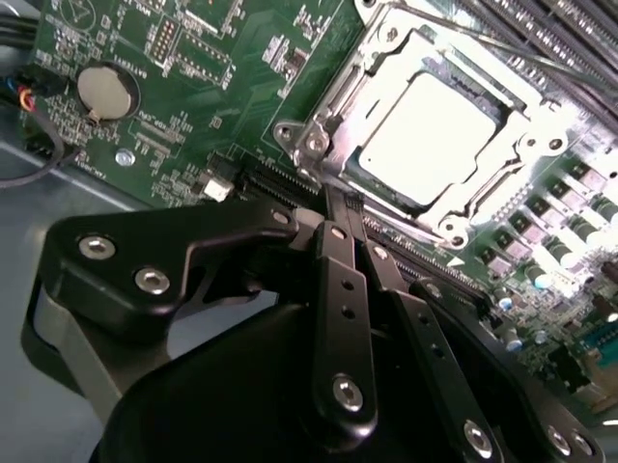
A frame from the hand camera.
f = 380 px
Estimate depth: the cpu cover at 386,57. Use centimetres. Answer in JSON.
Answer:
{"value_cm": 13.4}
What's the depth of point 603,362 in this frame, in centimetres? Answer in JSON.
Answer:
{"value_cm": 20.4}
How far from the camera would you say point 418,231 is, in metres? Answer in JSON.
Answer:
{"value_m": 0.173}
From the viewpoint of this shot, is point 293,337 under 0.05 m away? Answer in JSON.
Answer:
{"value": false}
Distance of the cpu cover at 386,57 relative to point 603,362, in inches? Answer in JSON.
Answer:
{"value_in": 7.8}
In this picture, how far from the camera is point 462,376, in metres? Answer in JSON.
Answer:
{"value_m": 0.079}
